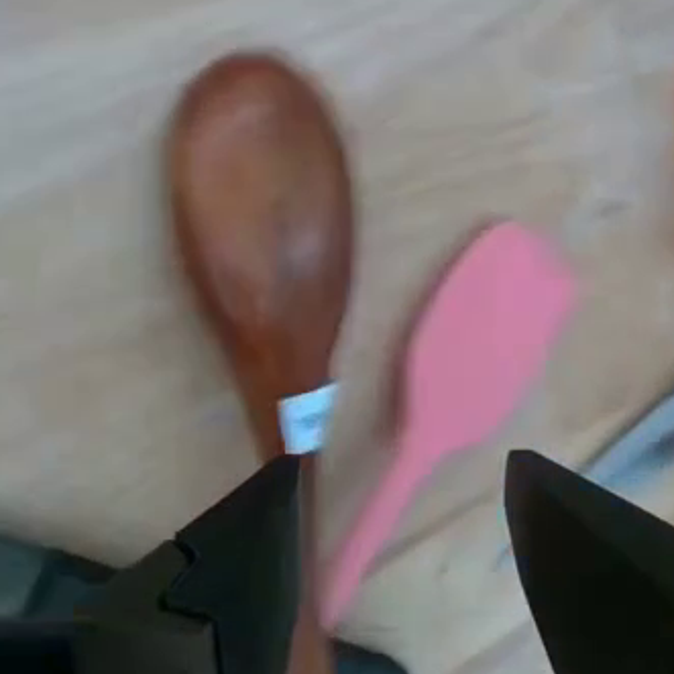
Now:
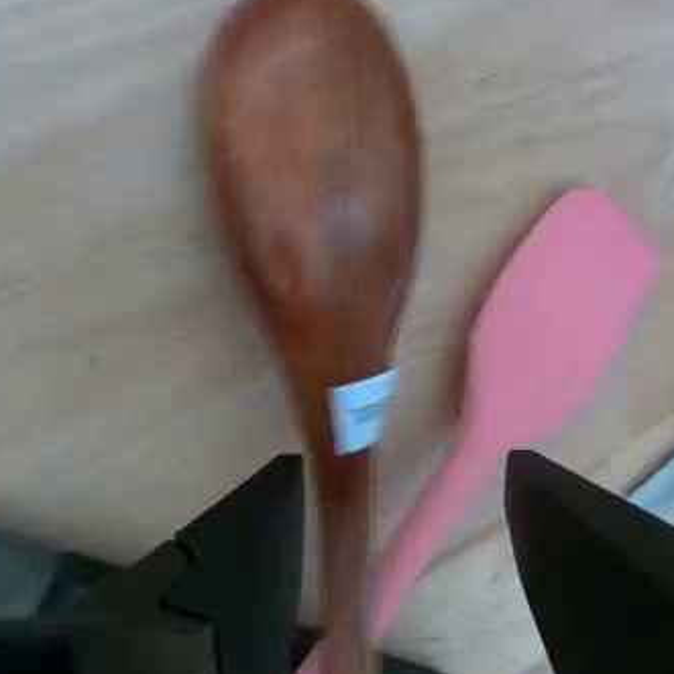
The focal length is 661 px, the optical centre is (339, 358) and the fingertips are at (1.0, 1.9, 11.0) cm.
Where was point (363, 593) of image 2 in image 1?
[317, 585]
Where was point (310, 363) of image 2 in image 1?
[262, 379]
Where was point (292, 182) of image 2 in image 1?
[244, 227]
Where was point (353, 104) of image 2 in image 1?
[294, 161]
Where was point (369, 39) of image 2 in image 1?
[306, 107]
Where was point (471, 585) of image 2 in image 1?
[420, 577]
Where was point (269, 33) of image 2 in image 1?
[222, 103]
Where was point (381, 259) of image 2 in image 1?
[325, 289]
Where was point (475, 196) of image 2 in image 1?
[405, 233]
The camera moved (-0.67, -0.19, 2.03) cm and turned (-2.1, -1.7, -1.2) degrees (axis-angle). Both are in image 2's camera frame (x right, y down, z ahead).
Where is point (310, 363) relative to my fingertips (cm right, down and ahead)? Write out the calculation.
In image 1: (262, 379)
Lens distortion: small
With the camera's turn undone = (262, 379) rotated by (2.1, 1.7, 1.2) degrees = (282, 353)
Parallax in x = 282 - 310 = -28 px
Pixels from centre = 282 - 339 = -57 px
Depth = (focal length · move right - pixels from centre · move ahead) / parallax = (661 · (-0.67) - (-57) · 2.03) / (-28) = (-442.87 - (-115.71)) / (-28) = -327.16 / (-28) = 11.7 cm
Right of the camera = (x - centre x) · depth / focal length = (310 - 339) · 11.7 / 661 = -0.5 cm
Down from the camera = (y - centre y) · depth / focal length = (363 - 358) · 11.7 / 661 = 0.1 cm
Offset = (right, down, depth) - fingertips = (-0.5, 0.1, 11.7) - (1.0, 1.9, 11.0) = (-1.5, -1.8, 0.7) cm
Between the fingers? maybe
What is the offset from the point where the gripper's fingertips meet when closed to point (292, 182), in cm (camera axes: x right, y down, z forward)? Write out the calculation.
In image 1: (244, 227)
Lens distortion: small
With the camera's turn undone = (244, 227) rotated by (2.1, 1.7, 1.2) degrees = (266, 200)
Parallax in x = 266 - 292 = -26 px
Pixels from centre = 266 - 339 = -73 px
Depth = (focal length · move right - pixels from centre · move ahead) / parallax = (661 · (-0.67) - (-73) · 2.03) / (-26) = (-442.87 - (-148.19)) / (-26) = -294.68 / (-26) = 11.3 cm
Right of the camera = (x - centre x) · depth / focal length = (292 - 339) · 11.3 / 661 = -0.8 cm
Down from the camera = (y - centre y) · depth / focal length = (182 - 358) · 11.3 / 661 = -3.0 cm
Offset = (right, down, depth) - fingertips = (-0.8, -3.0, 11.3) - (1.0, 1.9, 11.0) = (-1.8, -4.9, 0.3) cm
Between the fingers? no
